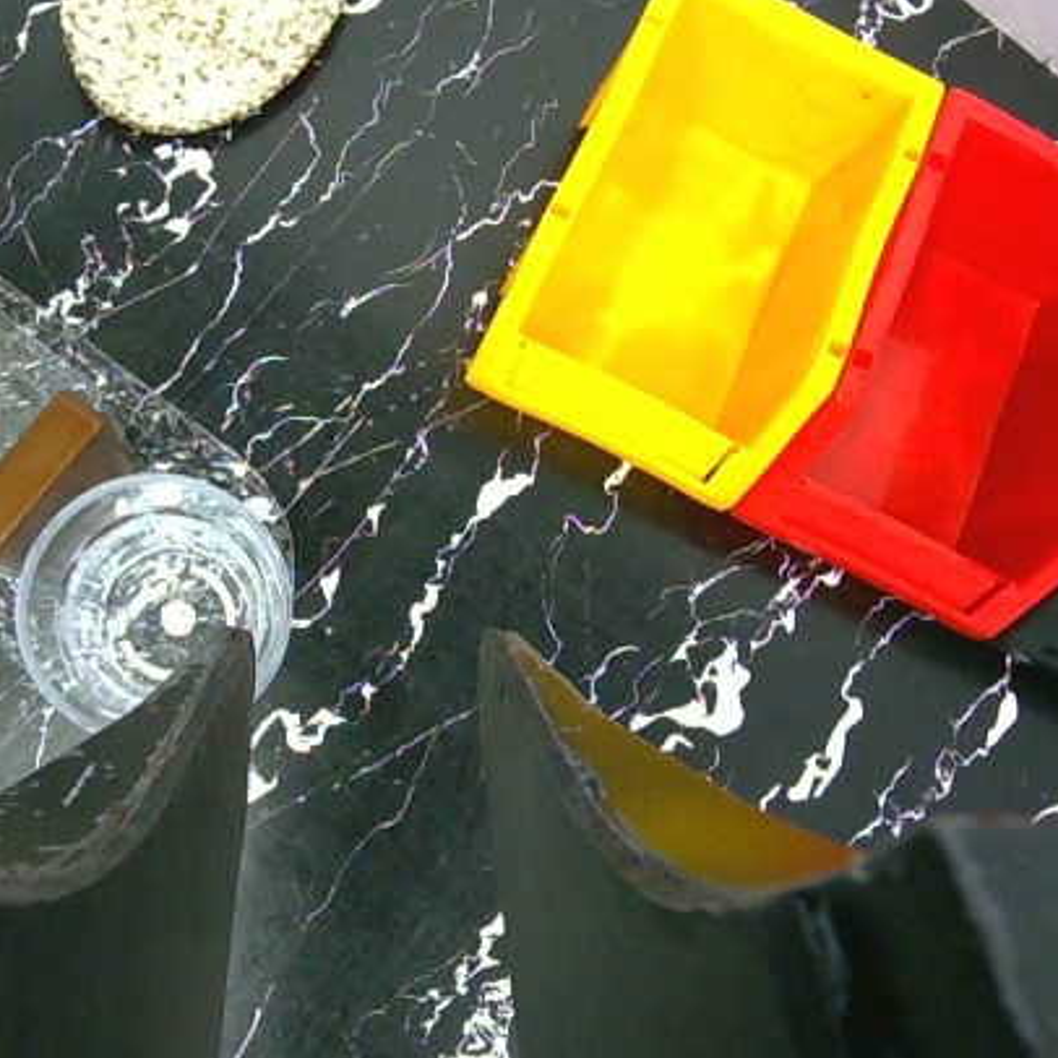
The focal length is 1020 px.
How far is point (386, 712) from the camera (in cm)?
41.0
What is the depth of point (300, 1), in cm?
44.5
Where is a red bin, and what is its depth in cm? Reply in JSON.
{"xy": [965, 470], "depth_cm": 45.4}
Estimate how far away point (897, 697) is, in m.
0.437
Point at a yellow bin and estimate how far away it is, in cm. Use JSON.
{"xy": [681, 300], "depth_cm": 45.1}
